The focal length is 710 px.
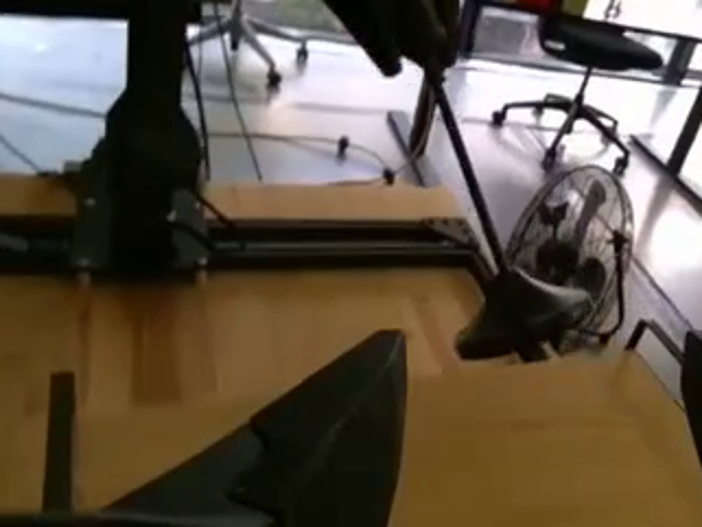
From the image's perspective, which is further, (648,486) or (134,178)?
(134,178)

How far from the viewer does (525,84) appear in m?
3.85

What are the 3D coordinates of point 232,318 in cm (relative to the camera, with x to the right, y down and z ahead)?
(-11.0, 5.2, 73.0)

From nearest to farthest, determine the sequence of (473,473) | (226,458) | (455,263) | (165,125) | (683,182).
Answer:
1. (226,458)
2. (473,473)
3. (165,125)
4. (455,263)
5. (683,182)

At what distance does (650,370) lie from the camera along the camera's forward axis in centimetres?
52.3

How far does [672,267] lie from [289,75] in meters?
1.95

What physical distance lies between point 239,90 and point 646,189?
187.7cm

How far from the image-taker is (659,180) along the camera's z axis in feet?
10.54

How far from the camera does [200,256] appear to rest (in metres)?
0.76

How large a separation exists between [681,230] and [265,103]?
6.106 feet

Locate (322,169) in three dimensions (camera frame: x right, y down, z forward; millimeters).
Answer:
(-95, -359, 2751)

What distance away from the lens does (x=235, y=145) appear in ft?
9.19

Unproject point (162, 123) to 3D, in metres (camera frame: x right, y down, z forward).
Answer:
(-0.164, -0.127, 0.676)

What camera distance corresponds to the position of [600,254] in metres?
1.96

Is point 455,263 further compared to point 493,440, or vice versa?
point 455,263

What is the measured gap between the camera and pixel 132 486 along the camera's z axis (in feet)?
1.29

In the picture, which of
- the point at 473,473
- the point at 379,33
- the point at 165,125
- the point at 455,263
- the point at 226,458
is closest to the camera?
the point at 226,458

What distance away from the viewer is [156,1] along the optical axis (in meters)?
0.60

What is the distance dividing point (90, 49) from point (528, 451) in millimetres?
3171

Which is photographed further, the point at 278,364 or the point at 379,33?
the point at 278,364

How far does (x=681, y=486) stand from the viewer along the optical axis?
0.43m

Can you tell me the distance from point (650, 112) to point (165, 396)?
3.79 m

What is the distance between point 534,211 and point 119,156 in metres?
1.30
